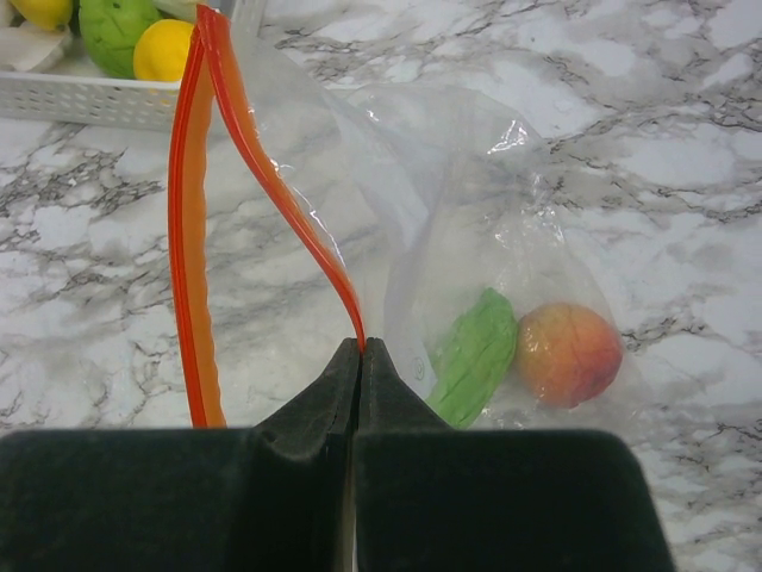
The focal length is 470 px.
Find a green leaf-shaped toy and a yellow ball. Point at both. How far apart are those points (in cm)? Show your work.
Green leaf-shaped toy: pixel (472, 358), depth ≈ 30.0 cm
Yellow ball: pixel (162, 48), depth ≈ 34.3 cm
Offset across the image ≈ 31.4 cm
Depth offset = 34.3 - 30.0 = 4.3 cm
Straight-line distance = √(offset across the image² + depth offset²) = √(31.4² + 4.3²) = 31.7 cm
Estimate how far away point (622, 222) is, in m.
0.342
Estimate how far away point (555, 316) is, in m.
0.327
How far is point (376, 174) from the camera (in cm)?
37.3
